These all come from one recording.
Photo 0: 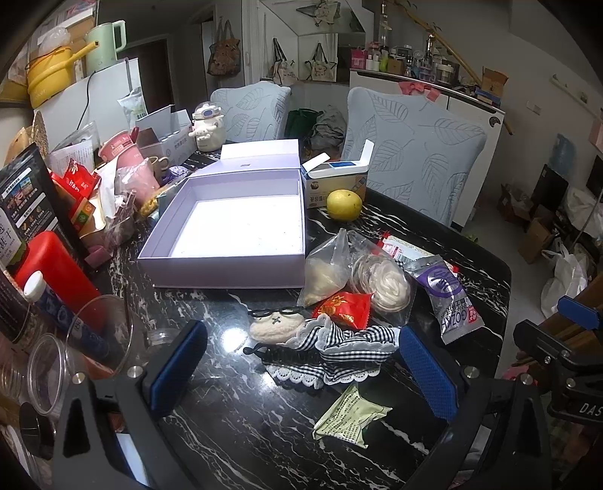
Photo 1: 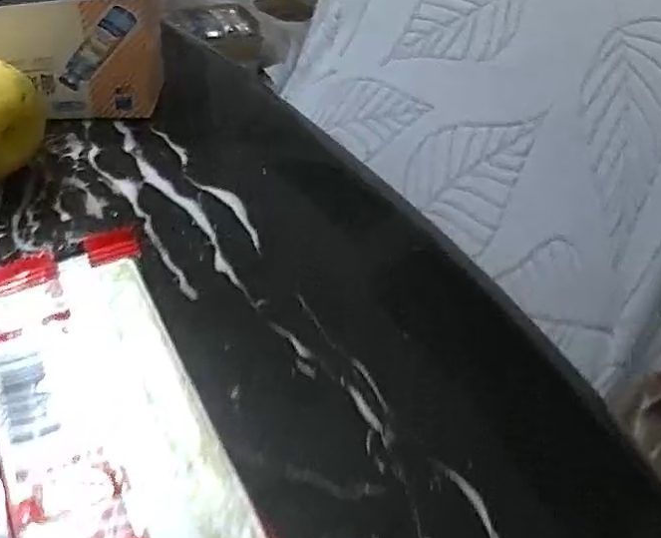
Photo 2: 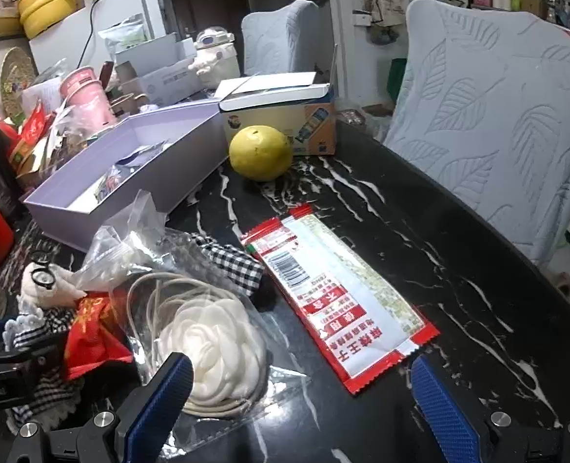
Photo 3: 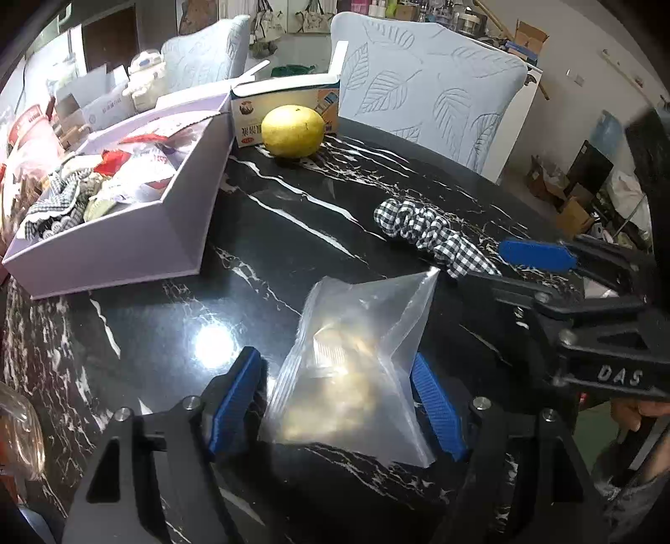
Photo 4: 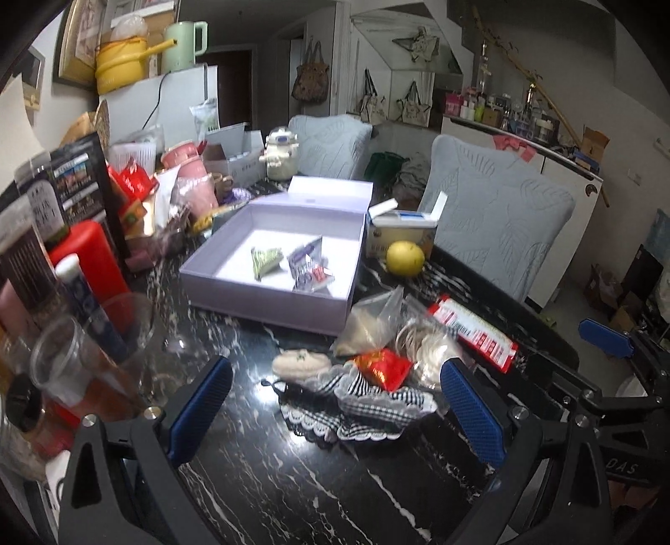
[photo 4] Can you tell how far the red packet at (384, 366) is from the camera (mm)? Maybe 223 mm.
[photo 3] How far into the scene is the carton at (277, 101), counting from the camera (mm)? It's roughly 209 mm from the lens.
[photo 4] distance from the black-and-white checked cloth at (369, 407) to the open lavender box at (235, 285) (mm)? Roughly 196 mm.
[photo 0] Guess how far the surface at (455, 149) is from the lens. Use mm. Depth: 485 mm.
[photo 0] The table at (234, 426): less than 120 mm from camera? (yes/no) no
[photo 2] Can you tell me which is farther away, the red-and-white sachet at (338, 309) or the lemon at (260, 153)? The lemon sits farther back.
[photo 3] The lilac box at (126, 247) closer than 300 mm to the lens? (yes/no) yes
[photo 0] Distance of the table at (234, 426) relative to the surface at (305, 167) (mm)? 378 mm
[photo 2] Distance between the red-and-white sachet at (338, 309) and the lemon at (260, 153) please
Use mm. Estimated: 151 mm.
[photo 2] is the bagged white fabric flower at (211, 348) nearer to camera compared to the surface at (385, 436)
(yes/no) no
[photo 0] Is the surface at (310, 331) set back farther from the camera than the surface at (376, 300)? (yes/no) no
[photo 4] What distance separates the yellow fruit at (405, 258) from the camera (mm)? The camera is 356 mm from the yellow fruit at (405, 258).
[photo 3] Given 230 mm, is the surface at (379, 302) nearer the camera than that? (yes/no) yes
